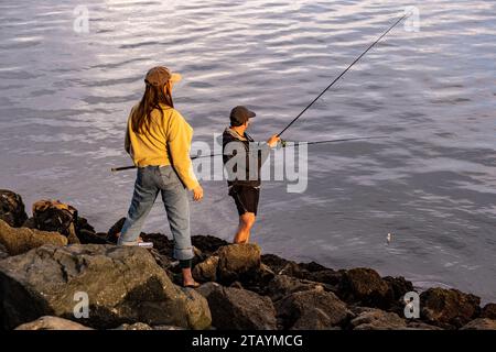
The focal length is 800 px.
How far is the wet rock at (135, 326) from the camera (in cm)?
552.3
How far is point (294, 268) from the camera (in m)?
8.609
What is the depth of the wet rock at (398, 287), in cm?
857.0
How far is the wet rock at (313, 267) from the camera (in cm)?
950.8
